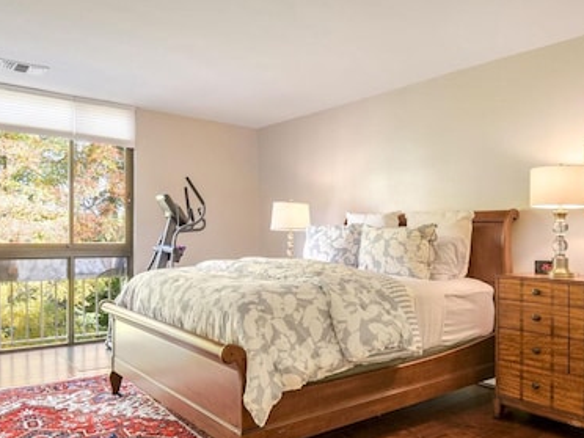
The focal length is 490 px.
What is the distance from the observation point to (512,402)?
115 inches

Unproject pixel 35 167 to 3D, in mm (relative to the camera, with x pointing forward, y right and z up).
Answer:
(4826, -2473, 486)

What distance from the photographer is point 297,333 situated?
7.46 ft

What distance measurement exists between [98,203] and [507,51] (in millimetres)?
3996

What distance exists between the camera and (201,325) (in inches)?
95.1

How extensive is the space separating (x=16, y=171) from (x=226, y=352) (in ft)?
12.2

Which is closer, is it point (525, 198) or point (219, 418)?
point (219, 418)

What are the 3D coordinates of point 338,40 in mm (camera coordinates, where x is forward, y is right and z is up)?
(3435, 313, 1196)

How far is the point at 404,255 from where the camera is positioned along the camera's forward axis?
3480 millimetres

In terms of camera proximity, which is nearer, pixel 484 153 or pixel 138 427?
pixel 138 427

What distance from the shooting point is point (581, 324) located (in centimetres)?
266

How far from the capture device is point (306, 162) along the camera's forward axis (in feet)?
18.0

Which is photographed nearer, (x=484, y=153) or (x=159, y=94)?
(x=484, y=153)

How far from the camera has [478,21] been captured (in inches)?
122

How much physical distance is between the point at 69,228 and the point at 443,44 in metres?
3.80

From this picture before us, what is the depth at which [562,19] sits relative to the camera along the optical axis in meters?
3.07

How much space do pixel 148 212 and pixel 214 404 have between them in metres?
3.42

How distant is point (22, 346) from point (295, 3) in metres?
4.06

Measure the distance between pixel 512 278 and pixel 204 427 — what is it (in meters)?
2.01

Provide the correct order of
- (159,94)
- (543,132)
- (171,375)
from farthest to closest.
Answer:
1. (159,94)
2. (543,132)
3. (171,375)

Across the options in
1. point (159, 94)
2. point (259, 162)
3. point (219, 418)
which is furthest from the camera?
point (259, 162)

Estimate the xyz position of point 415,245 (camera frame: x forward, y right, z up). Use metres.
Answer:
(3.49, 0.87, -0.20)

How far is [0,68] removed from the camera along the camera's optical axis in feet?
13.3
